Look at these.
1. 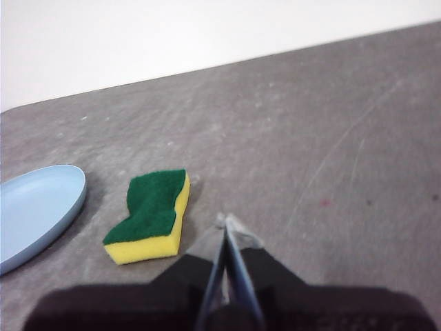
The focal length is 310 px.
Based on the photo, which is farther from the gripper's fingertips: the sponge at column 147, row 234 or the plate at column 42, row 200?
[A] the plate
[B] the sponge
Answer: A
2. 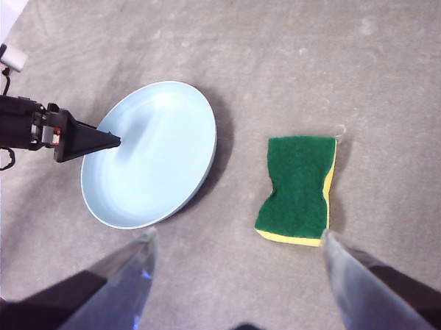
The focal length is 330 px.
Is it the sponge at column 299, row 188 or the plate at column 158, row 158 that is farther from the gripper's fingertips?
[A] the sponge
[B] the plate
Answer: B
